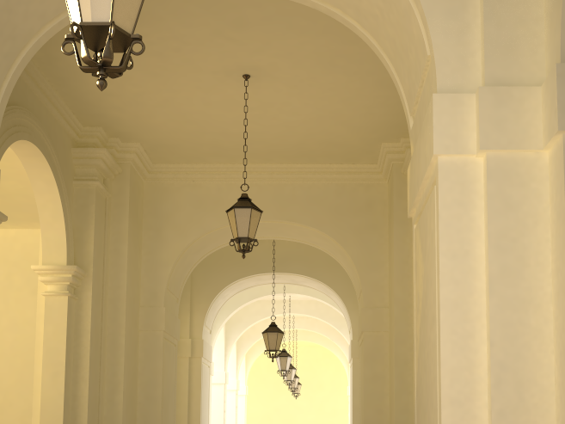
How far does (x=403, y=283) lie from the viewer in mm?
12487

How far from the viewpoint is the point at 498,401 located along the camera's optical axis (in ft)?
15.0

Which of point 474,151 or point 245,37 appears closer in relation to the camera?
point 474,151

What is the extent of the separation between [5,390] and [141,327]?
248 inches

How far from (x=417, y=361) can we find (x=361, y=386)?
26.3 feet

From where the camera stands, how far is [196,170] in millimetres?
14147

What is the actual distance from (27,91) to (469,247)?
7570mm

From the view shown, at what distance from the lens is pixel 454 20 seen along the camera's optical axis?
5.44m

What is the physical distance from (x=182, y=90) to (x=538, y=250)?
7426mm

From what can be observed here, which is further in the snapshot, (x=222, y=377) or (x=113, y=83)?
(x=222, y=377)

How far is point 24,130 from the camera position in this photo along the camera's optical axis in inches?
407

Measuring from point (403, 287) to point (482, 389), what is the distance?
781cm

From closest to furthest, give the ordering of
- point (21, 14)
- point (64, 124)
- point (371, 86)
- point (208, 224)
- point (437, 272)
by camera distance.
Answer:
point (437, 272)
point (21, 14)
point (371, 86)
point (64, 124)
point (208, 224)

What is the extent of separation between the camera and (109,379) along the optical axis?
12.3 metres

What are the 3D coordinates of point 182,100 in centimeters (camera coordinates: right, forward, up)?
(-145, 1162, 159)

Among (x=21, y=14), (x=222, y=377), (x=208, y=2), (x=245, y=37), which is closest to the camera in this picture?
(x=21, y=14)

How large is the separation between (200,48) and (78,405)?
18.2ft

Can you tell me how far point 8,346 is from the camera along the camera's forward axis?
1806 cm

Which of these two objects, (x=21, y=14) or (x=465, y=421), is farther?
(x=21, y=14)

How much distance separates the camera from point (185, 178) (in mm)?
14184

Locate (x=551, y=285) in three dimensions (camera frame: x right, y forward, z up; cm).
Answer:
(173, 477, -47)

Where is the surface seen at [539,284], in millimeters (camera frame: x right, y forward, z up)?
(1651, 4781, -455)

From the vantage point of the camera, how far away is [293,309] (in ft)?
89.0
